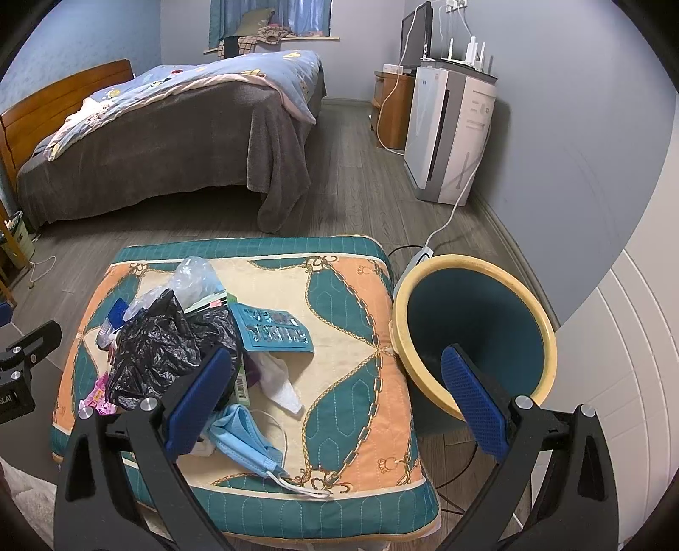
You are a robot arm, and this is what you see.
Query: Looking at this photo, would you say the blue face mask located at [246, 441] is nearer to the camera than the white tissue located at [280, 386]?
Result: yep
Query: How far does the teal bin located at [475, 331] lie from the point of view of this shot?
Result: That's 43.5 centimeters.
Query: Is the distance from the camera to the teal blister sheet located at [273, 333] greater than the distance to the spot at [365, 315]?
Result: nope
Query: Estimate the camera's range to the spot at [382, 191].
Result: It's about 105.6 centimeters away.
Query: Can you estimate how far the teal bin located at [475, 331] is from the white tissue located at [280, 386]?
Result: 36.7 centimeters
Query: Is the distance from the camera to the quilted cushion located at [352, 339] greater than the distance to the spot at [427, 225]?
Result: nope
